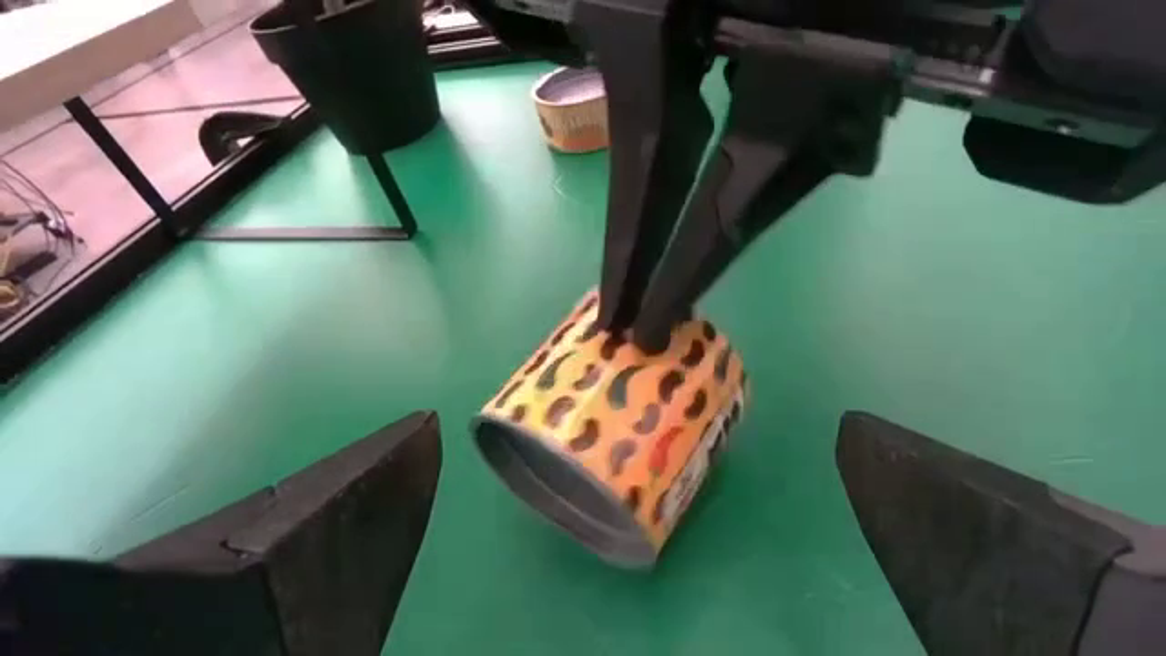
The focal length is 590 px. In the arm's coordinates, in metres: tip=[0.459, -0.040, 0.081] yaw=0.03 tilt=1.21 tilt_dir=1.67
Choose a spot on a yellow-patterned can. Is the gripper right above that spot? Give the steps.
Yellow-patterned can: at (605, 425)
Spot straight below the gripper: (679, 618)
Offset right in the picture ≈ -0.010 m
Offset up in the picture ≈ 0.024 m
Picture right, in the arm's axes = (cos(yaw), sin(yaw)) = (cos(0.03), sin(0.03)) = (1.000, 0.030)
Picture up, in the arm's axes = (-sin(yaw), cos(yaw)) = (-0.030, 1.000)
Move = offset right · picture right + offset up · picture up = -0.010 · (1.000, 0.030) + 0.024 · (-0.030, 1.000) = (-0.011, 0.024) m
Goal = tip + move = (0.459, -0.040) + (-0.011, 0.024) = (0.448, -0.016) m
Length of the move = √((-0.011)² + 0.024²) = 0.026 m
Lined up (within 0.02 m)? 0.026 ≥ 0.02, so no
